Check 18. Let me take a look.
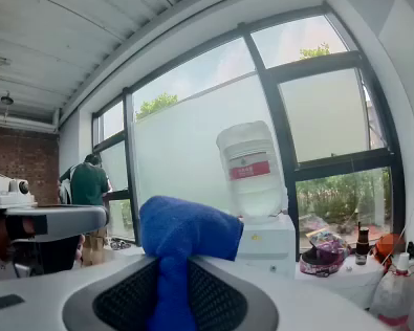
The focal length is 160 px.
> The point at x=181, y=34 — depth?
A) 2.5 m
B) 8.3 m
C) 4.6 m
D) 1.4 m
D
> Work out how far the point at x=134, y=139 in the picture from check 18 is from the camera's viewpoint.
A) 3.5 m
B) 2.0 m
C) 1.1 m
B
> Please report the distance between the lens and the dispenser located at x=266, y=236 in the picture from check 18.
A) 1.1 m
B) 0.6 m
B
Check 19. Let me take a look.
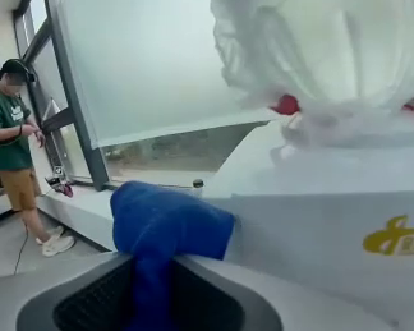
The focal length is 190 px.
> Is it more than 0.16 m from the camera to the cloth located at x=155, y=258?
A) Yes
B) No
B
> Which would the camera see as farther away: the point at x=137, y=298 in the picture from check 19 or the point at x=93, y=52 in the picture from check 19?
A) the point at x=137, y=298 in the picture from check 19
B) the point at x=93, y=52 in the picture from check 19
B
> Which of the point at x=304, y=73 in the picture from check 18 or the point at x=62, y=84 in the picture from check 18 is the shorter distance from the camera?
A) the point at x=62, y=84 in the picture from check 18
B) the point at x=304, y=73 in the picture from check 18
B
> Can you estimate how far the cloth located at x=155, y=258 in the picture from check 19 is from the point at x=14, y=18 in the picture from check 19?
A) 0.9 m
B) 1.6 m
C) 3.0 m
C
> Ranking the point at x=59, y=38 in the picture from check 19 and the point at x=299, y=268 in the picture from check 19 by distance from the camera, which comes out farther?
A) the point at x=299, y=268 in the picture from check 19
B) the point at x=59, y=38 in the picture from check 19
B
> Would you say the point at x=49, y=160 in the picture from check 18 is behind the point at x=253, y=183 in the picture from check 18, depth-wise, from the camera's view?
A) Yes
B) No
A
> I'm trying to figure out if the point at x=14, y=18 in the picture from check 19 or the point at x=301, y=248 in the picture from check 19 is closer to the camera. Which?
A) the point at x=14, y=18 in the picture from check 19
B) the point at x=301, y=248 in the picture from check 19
B
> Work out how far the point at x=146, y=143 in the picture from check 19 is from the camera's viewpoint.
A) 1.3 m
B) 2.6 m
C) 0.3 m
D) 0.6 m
A
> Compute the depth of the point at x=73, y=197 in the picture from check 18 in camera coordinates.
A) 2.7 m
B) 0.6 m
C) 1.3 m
C
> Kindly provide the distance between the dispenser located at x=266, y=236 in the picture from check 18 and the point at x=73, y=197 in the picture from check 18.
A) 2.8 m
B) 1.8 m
B
